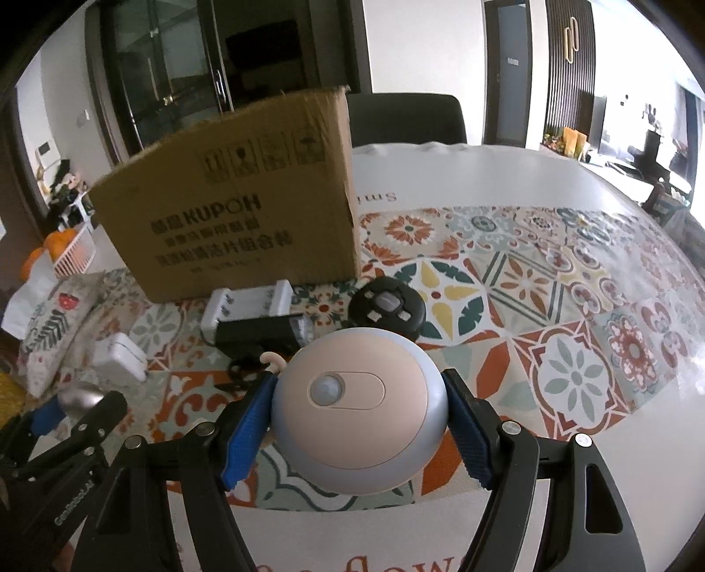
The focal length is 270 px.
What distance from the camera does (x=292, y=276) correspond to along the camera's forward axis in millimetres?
220

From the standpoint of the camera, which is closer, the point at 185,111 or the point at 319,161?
the point at 319,161

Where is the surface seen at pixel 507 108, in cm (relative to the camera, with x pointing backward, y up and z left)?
(-232.8, 242.0, -187.6)

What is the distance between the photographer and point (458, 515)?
10.7 cm

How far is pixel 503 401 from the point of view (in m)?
0.149

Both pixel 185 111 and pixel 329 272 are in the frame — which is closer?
pixel 329 272

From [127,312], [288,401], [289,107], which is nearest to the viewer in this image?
[288,401]

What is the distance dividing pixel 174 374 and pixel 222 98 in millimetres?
1481

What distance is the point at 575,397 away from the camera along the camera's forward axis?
0.137 meters

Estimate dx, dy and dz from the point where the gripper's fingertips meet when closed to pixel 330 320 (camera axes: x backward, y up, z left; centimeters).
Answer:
(-7.9, 2.3, 2.1)

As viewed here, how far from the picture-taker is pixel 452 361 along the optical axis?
0.174 m

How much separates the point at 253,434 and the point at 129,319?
27.7 cm

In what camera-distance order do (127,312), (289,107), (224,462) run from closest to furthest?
(224,462), (289,107), (127,312)

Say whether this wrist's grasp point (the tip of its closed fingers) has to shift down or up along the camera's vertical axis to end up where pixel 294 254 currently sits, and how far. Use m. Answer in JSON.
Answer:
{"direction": "up", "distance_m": 0.074}

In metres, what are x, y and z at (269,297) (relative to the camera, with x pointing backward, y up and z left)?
(-0.218, 0.005, 0.072)

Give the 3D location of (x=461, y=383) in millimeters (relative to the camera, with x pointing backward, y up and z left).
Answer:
(-96, -31, -40)

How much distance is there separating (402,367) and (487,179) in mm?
400

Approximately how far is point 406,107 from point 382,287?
2.198 ft

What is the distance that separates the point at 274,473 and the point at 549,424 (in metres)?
0.176

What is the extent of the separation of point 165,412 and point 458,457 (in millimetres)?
210

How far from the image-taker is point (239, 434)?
72 mm

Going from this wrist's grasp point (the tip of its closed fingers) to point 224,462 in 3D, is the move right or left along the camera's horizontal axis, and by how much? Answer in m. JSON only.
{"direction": "left", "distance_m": 0.038}

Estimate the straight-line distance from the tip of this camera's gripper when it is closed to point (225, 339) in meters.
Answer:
0.101

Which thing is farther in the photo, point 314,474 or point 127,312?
point 127,312

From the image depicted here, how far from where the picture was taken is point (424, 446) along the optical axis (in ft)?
0.267

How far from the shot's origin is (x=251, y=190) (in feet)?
0.518

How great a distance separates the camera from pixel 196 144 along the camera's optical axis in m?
0.127
